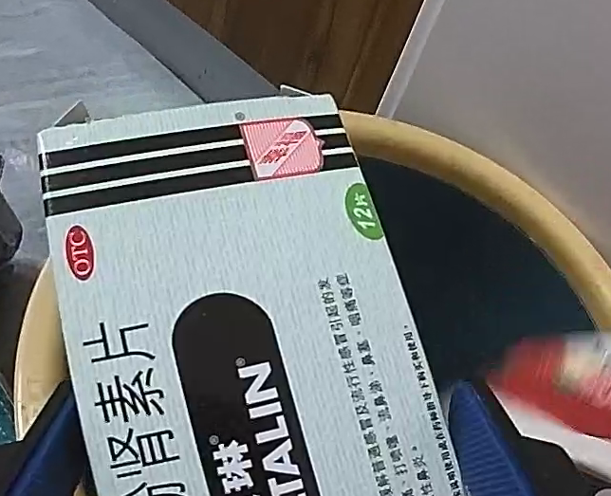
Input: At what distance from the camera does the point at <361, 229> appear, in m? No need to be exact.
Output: About 0.13 m.
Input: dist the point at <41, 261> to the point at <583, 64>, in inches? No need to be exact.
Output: About 17 in.
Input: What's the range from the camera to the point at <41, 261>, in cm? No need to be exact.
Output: About 48 cm.
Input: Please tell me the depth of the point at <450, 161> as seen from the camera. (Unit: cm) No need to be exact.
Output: About 29 cm.
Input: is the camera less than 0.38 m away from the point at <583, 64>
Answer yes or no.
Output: Yes.
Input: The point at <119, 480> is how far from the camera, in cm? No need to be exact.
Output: About 9 cm.
